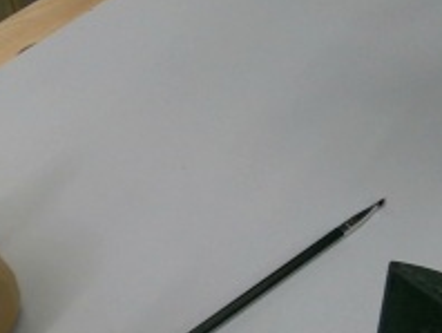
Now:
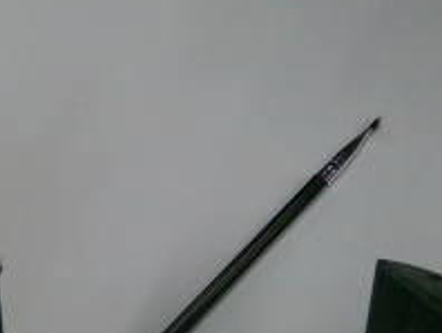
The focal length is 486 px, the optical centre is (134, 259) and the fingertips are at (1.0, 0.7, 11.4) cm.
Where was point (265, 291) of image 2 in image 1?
[294, 295]
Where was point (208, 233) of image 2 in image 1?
[258, 255]
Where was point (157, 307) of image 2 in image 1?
[219, 294]
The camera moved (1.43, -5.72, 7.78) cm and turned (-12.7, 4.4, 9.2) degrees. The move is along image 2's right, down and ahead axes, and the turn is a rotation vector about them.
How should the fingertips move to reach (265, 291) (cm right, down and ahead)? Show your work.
In image 1: (294, 295)
Lens distortion: small
With the camera's turn undone = (294, 295) rotated by (12.7, -4.4, -9.2) degrees = (250, 164)
Disparity in y = 164 - 291 = -127 px
Pixels from centre = 164 - 259 = -95 px
Depth = (focal length * move down - pixels from centre * move ahead) / disparity = (486 * (-5.72) - (-95) * 7.78) / (-127) = (-2779.92 - (-739.1)) / (-127) = -2040.82 / (-127) = 16.1 cm
Right of the camera = (x - centre x) * depth / focal length = (265 - 134) * 16.1 / 486 = 4.3 cm
Down from the camera = (y - centre y) * depth / focal length = (291 - 259) * 16.1 / 486 = 1.1 cm
From the fingertips = (right, down, depth) - fingertips = (4.3, 1.1, 16.1) - (1.0, 0.7, 11.4) = (3.3, 0.4, 4.7) cm
Between the fingers? no
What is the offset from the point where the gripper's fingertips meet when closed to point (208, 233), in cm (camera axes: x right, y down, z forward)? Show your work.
In image 1: (258, 255)
Lens distortion: small
With the camera's turn undone = (258, 255) rotated by (12.7, -4.4, -9.2) degrees = (211, 129)
Disparity in y = 129 - 233 = -104 px
Pixels from centre = 129 - 259 = -130 px
Depth = (focal length * move down - pixels from centre * move ahead) / disparity = (486 * (-5.72) - (-130) * 7.78) / (-104) = (-2779.92 - (-1011.4)) / (-104) = -1768.52 / (-104) = 17.0 cm
Right of the camera = (x - centre x) * depth / focal length = (208 - 134) * 17.0 / 486 = 2.6 cm
Down from the camera = (y - centre y) * depth / focal length = (233 - 259) * 17.0 / 486 = -0.9 cm
From the fingertips = (right, down, depth) - fingertips = (2.6, -0.9, 17.0) - (1.0, 0.7, 11.4) = (1.6, -1.6, 5.6) cm
Between the fingers? no
